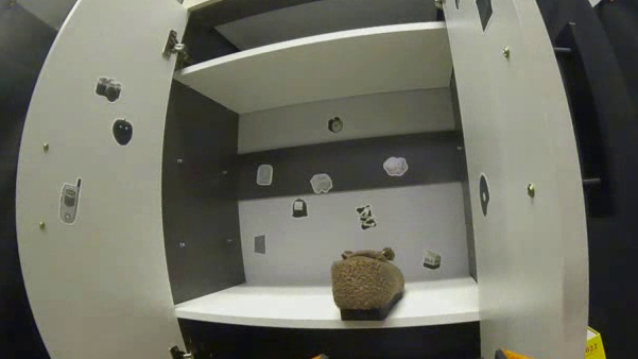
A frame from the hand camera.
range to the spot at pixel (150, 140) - 51.7 cm.
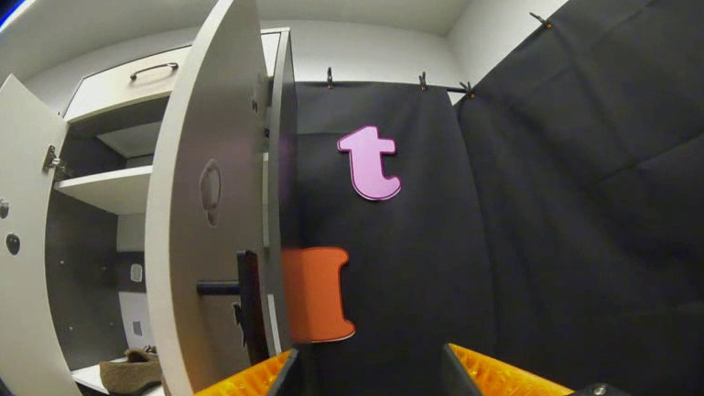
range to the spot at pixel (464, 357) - 11.9 cm.
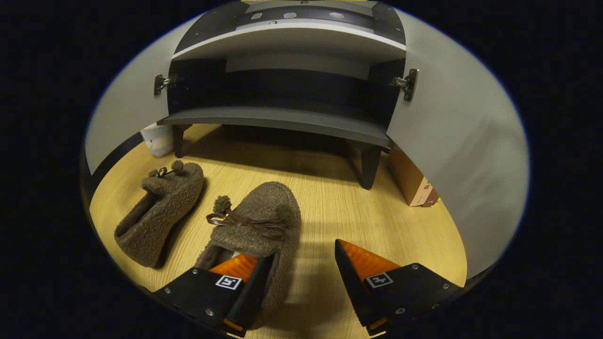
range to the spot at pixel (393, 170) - 34.8 cm.
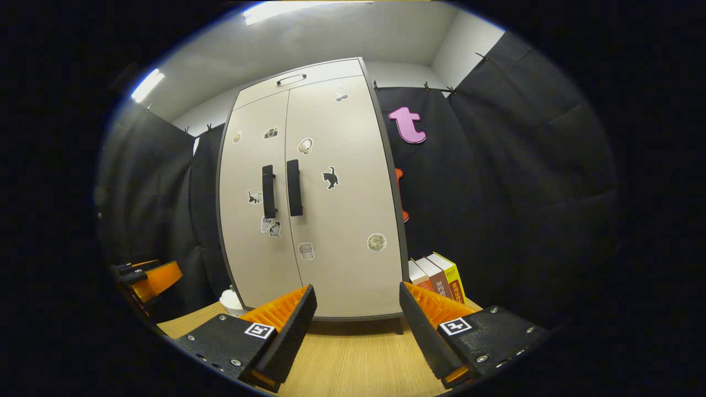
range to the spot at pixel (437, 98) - 91.5 cm.
